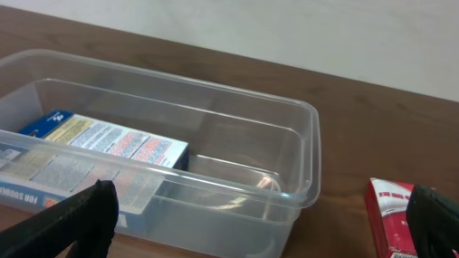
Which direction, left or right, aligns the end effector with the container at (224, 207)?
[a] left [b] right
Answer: [a]
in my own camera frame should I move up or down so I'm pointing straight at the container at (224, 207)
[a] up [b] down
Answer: [b]
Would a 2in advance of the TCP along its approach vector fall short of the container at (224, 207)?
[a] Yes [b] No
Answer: [a]
